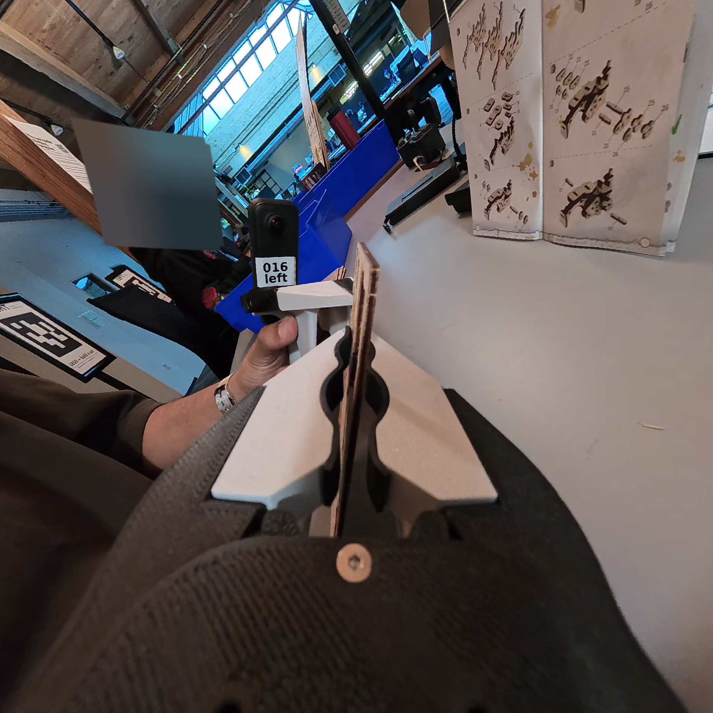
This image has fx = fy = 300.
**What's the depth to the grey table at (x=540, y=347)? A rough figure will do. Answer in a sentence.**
Along the camera's viewing axis, the grey table at (x=540, y=347) is 18 cm out.

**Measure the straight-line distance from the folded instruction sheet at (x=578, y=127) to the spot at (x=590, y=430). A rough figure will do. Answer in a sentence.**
Going straight from the folded instruction sheet at (x=578, y=127) to the spot at (x=590, y=430) covers 18 cm.

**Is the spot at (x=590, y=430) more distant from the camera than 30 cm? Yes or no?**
no

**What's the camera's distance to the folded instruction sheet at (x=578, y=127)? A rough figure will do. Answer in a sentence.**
The camera's distance to the folded instruction sheet at (x=578, y=127) comes out to 18 cm.

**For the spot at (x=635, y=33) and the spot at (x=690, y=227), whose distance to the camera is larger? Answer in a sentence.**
Checking the spot at (x=635, y=33) against the spot at (x=690, y=227), the farther from the camera turns out to be the spot at (x=690, y=227).

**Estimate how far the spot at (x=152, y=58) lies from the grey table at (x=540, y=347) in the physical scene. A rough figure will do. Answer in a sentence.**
Measured point to point, the grey table at (x=540, y=347) and the spot at (x=152, y=58) are 693 cm apart.

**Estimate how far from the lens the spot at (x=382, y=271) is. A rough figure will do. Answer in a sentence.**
From the lens, the spot at (x=382, y=271) is about 42 cm away.

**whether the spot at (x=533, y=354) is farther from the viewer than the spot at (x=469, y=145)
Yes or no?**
no

